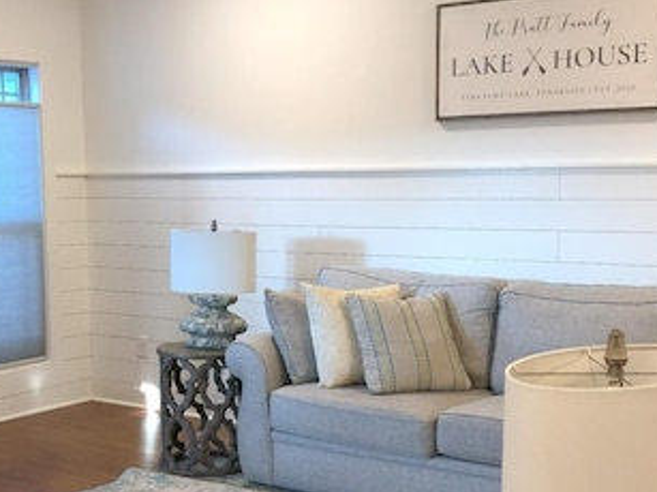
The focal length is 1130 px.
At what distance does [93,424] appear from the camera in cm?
598

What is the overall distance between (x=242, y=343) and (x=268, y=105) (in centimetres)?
159

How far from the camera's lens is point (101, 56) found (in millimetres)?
6499

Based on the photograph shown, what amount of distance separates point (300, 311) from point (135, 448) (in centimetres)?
123

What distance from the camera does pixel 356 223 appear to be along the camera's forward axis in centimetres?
568

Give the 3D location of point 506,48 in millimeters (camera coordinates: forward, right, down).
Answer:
(5198, 767, -862)

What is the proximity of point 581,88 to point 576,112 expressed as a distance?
10 centimetres

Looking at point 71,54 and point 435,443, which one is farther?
point 71,54

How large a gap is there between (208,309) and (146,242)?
4.49ft

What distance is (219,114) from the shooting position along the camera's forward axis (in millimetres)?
6109

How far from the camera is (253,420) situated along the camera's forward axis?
15.6ft

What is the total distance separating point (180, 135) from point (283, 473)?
7.49 feet

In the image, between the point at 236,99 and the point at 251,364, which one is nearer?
the point at 251,364

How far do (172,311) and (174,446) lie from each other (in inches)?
54.3

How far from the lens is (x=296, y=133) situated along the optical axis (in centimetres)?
585

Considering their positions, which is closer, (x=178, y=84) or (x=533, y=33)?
(x=533, y=33)

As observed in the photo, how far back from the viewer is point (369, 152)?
564 centimetres

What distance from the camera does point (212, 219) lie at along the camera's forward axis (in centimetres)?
615

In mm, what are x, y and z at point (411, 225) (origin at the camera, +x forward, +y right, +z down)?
(5516, 391, -93)

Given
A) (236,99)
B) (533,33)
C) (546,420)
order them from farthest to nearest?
(236,99), (533,33), (546,420)

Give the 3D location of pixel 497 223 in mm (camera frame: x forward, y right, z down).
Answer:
(5277, 755, -96)

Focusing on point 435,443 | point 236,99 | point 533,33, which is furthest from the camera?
point 236,99

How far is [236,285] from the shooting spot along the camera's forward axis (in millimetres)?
5111
